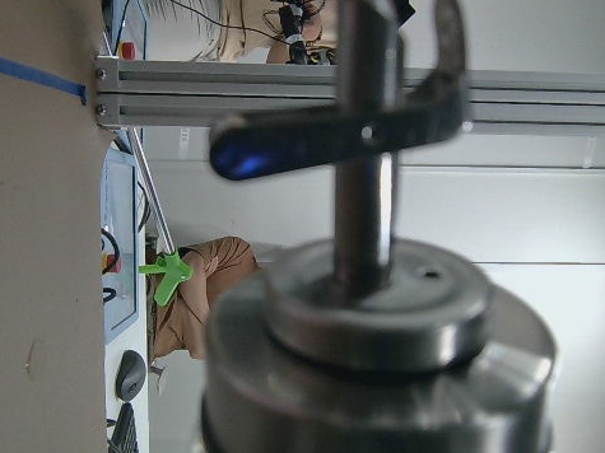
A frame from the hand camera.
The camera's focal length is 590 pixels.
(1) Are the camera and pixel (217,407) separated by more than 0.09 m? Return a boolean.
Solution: True
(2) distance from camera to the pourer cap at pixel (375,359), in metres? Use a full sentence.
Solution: The camera is separated from the pourer cap at pixel (375,359) by 0.145 m.
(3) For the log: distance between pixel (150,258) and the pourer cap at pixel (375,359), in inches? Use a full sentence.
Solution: From pixel (150,258) to the pourer cap at pixel (375,359) it is 48.1 in.
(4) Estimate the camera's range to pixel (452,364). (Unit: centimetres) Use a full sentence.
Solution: The z-distance from the camera to pixel (452,364) is 15.2 cm.
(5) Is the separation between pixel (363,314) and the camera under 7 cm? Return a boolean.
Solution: False
